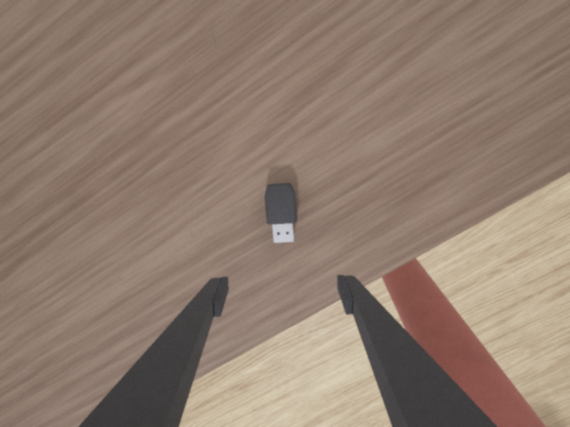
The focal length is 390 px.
lens-to-plug at (x=280, y=211) distance: 224 mm.
range the point at (x=410, y=64) to the plug at (x=280, y=211): 107 mm.
less depth (the point at (x=223, y=203) vs the point at (x=494, y=355)): The point at (x=223, y=203).
foreground pick, the point at (x=410, y=64) vs the point at (x=479, y=312): The point at (x=410, y=64).
the point at (x=127, y=422) depth from viewpoint: 67 mm.
further back: the point at (x=264, y=380) or the point at (x=494, y=16): The point at (x=264, y=380).
the point at (x=264, y=380) to the point at (x=223, y=203) straight line: 1194 mm.
